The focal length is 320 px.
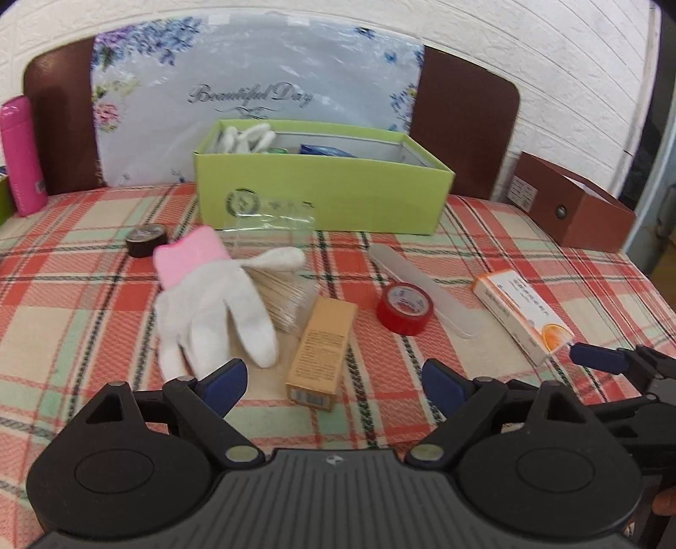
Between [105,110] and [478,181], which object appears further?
[478,181]

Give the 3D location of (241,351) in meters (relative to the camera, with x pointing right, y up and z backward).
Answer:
(-0.066, -0.047, -0.215)

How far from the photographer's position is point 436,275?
1.071 ft

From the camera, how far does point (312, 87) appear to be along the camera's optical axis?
0.374m

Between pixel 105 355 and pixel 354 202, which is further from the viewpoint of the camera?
pixel 354 202

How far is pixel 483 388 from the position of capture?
8.9 centimetres

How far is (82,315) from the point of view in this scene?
8.13 inches

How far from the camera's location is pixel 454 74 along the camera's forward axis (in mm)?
385

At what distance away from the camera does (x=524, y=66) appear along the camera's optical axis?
15.50 inches

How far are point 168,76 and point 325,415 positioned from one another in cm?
44.9

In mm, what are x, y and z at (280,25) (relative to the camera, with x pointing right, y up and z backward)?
(-70, 346, -306)

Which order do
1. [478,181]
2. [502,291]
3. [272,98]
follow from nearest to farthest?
[502,291], [272,98], [478,181]

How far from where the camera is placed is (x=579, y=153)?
0.529m

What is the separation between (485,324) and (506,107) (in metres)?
0.416

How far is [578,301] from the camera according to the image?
1.116 ft

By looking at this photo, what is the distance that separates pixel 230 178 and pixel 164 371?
194 mm

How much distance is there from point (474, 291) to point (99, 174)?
0.562 metres

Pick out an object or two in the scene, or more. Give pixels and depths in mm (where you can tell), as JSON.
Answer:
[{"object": "frosted plastic case", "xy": [451, 308], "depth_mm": 287}, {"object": "brown box", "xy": [571, 207], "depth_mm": 406}, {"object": "pink bottle", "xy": [21, 156]}, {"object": "orange-and-white medicine box", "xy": [522, 313], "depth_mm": 272}, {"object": "tan carton", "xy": [323, 351], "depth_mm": 200}, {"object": "pink cuff", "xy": [192, 256], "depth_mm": 248}]
